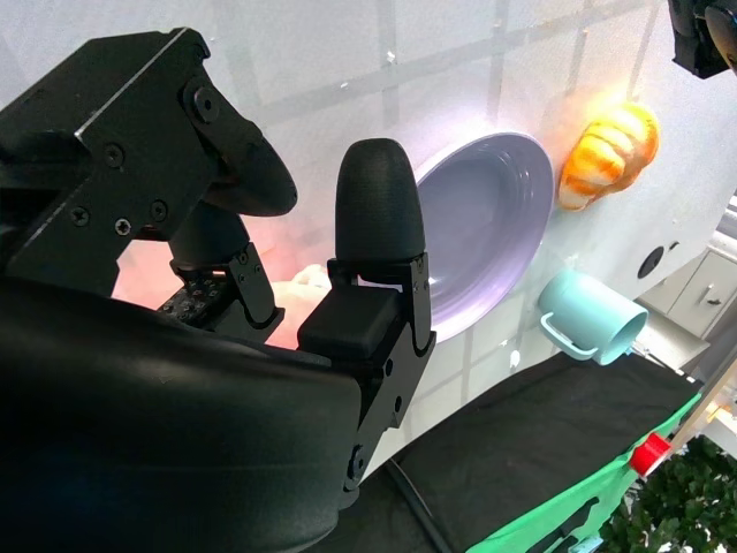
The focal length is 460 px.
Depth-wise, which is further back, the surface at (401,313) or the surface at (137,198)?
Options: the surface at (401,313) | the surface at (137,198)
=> the surface at (401,313)
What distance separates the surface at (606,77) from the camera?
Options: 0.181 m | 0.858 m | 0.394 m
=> 0.394 m
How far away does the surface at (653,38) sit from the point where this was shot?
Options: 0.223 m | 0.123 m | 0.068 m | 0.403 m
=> 0.403 m
